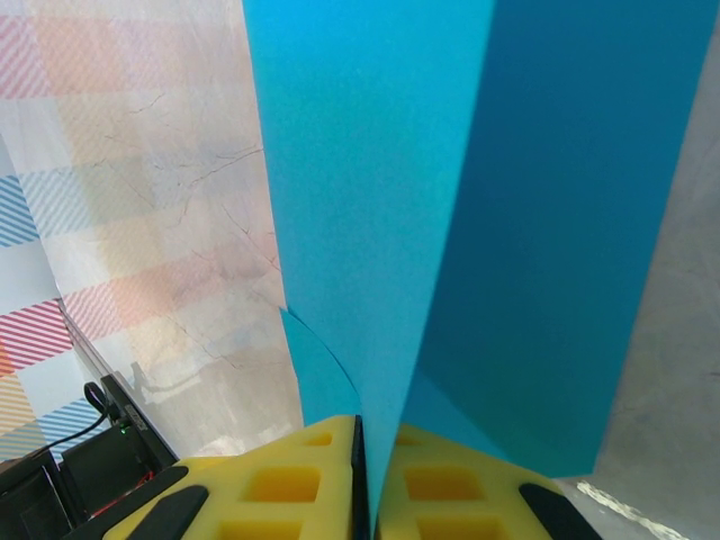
<question>Would you say the end effector should go up or down, in its camera view, to point directly at the teal sheet at <371, 203>?</question>
<answer>up</answer>
<question>If I'm looking through this camera, how far away is the teal sheet at <371, 203>? [centimeters] A rough figure will do. Number only.</question>
<answer>9</answer>
